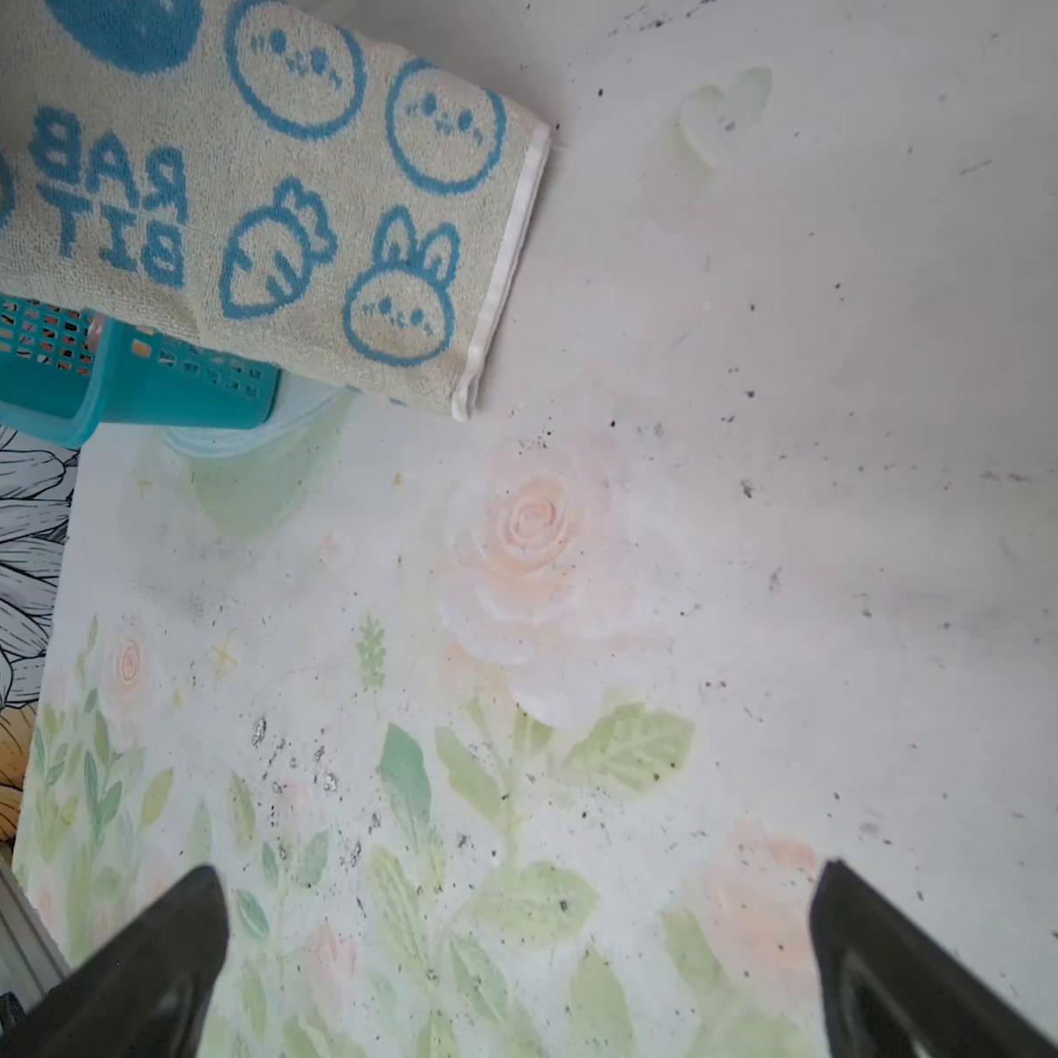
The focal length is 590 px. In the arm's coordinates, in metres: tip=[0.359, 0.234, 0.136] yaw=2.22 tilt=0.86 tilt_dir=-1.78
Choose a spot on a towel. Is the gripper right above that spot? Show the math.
Towel: at (225, 174)
Going straight down, the gripper lands at: (739, 771)
Offset right in the image: about -0.154 m
Offset up in the image: about 0.210 m
Image right, in the arm's axes = (cos(yaw), sin(yaw)) = (cos(2.22), sin(2.22)) = (-0.605, 0.797)
Image up, in the arm's axes = (-sin(yaw), cos(yaw)) = (-0.797, -0.605)
Move = offset right * image right + offset up * image up = -0.154 * (-0.605, 0.797) + 0.210 * (-0.797, -0.605) = (-0.074, -0.250) m
Goal = tip + move = (0.359, 0.234) + (-0.074, -0.250) = (0.285, -0.016) m
Distance to move = sqrt((-0.074)^2 + (-0.250)^2) = 0.261 m
Lined up (within 0.02 m)? 0.261 >= 0.02, so no
